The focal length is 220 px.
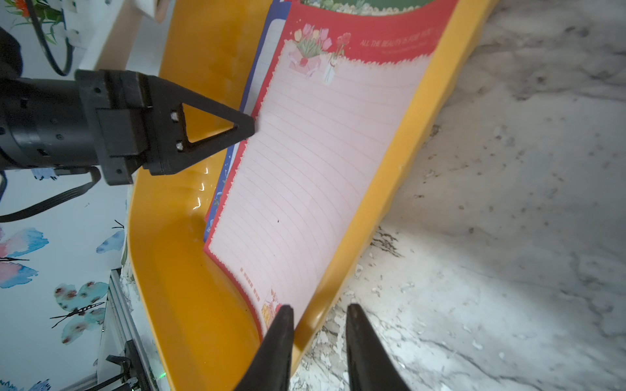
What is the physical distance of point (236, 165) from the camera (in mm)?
219

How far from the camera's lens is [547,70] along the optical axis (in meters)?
0.11

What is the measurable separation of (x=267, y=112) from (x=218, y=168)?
9.5 centimetres

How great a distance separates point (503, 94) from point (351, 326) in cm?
13.2

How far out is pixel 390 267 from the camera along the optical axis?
0.15 m

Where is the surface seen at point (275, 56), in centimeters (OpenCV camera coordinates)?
(-3.3, -10.8, 18.5)

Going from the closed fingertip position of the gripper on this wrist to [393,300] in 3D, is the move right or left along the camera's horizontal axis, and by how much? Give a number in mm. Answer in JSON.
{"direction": "right", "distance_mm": 51}

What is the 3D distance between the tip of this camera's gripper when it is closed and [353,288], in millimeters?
71

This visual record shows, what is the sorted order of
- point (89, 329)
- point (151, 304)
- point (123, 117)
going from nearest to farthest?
point (123, 117), point (151, 304), point (89, 329)

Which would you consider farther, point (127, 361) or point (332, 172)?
point (127, 361)

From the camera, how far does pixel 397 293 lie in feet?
0.47

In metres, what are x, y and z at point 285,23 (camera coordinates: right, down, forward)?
(-0.024, -0.130, 0.179)

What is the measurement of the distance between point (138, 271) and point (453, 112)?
11.90 inches

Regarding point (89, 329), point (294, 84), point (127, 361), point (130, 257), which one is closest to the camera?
point (294, 84)

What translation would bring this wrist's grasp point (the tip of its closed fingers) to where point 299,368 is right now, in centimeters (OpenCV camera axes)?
(-1.4, 8.7, 9.0)

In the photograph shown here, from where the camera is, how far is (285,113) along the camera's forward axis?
17.9cm

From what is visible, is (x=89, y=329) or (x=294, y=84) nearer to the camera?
(x=294, y=84)

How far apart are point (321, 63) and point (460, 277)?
0.16m

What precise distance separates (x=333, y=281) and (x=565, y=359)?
0.11 m

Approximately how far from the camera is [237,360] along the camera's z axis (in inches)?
7.27

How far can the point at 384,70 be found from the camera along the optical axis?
13.3 centimetres

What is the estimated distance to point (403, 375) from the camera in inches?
5.41

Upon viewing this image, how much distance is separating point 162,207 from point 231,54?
0.574 feet

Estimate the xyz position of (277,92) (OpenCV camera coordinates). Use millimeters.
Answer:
(-31, -80, 184)

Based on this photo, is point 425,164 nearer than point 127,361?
Yes

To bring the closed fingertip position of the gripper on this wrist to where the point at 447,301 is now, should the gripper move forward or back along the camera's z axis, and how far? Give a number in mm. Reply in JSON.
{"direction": "forward", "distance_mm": 30}

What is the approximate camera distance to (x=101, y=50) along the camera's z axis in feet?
0.41
